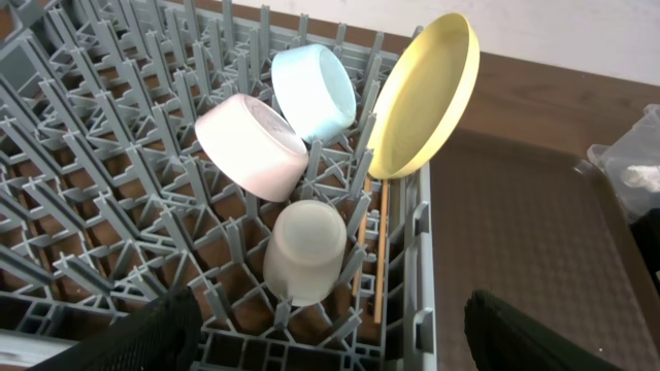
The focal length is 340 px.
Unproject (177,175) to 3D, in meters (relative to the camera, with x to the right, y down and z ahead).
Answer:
(-0.175, -0.012, 0.377)

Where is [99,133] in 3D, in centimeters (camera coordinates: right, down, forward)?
(-27.2, -6.1, 38.7)

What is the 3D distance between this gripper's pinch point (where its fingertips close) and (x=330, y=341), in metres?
0.240

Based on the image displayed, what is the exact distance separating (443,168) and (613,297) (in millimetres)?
247

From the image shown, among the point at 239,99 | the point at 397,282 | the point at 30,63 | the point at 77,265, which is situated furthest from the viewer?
the point at 30,63

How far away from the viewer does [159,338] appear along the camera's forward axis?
7.6cm

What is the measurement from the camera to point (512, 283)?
380 millimetres

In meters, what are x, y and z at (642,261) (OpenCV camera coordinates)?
(0.384, 0.093, 0.410)

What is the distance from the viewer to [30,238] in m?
0.316

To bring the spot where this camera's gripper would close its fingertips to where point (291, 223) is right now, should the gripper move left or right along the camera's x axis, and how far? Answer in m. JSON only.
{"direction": "left", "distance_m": 0.031}

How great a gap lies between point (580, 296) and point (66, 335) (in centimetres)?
52.5

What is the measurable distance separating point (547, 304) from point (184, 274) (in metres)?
0.391

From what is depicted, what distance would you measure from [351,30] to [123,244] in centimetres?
50.5

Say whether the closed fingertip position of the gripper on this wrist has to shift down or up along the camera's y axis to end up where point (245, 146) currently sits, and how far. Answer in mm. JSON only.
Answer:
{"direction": "up", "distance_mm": 67}

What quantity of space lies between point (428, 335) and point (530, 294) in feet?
0.658

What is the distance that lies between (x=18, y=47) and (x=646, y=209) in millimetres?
831

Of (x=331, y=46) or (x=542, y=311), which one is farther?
(x=331, y=46)

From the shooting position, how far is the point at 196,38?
49.2 cm

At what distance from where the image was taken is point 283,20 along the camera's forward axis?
590 millimetres

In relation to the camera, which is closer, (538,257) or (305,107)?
(305,107)

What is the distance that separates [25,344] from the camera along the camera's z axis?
0.226 meters

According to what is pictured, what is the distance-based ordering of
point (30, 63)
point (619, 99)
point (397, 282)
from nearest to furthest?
1. point (397, 282)
2. point (30, 63)
3. point (619, 99)

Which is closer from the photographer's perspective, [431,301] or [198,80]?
[431,301]

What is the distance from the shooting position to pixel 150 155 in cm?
38.1

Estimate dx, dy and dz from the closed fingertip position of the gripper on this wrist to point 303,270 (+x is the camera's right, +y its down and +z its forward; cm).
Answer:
(-2.1, 3.0, 15.6)

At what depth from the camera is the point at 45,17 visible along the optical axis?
1.369 ft

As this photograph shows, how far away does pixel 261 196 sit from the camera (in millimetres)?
304
